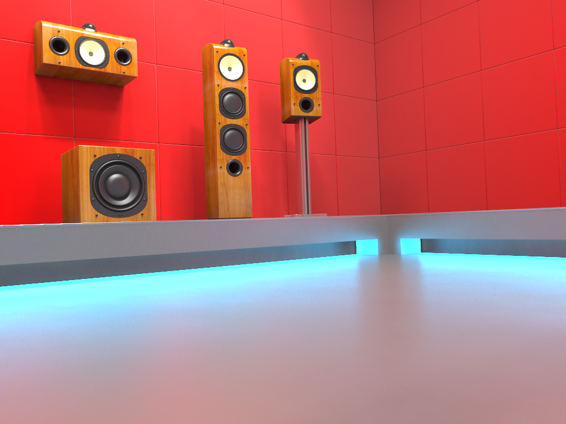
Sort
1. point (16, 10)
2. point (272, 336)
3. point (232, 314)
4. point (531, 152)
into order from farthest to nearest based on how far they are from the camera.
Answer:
point (531, 152) → point (16, 10) → point (232, 314) → point (272, 336)

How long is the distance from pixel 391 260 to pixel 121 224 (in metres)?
1.40

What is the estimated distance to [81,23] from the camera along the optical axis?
9.47ft

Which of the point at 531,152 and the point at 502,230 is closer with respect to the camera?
the point at 502,230

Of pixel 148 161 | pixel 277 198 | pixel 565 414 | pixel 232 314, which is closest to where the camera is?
pixel 565 414

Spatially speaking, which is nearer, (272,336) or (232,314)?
(272,336)

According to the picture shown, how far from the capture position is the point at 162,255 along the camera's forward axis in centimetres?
250

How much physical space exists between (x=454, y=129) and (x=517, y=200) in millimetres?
715

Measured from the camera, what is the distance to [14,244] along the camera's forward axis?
1942mm

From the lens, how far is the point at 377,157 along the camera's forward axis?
4305 millimetres

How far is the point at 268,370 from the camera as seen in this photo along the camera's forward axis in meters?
0.77

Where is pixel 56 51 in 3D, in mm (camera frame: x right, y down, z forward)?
(-1171, -832, 2585)

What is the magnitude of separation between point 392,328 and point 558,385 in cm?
40

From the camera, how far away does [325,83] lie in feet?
13.1

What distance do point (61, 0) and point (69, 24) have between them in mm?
133

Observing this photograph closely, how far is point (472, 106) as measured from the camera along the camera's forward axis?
11.8 feet

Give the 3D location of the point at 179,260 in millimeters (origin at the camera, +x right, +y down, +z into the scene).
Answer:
(-528, 249, 2559)

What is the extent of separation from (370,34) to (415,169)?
4.19 feet

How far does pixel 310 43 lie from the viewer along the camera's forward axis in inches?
154

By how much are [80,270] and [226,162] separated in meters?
0.98

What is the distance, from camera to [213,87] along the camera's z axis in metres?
2.83

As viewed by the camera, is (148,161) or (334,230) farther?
(334,230)

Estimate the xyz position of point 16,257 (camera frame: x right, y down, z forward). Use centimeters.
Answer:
(-103, 18, 194)
